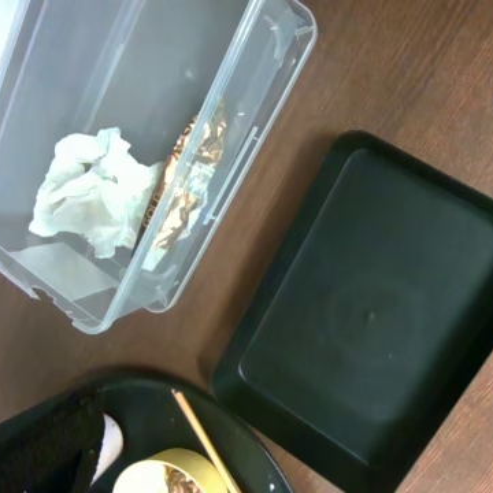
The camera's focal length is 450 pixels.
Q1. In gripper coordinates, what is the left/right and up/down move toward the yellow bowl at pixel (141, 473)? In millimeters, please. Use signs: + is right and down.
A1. (-175, 325)

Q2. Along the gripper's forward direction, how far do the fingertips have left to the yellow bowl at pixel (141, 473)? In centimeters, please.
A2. 24

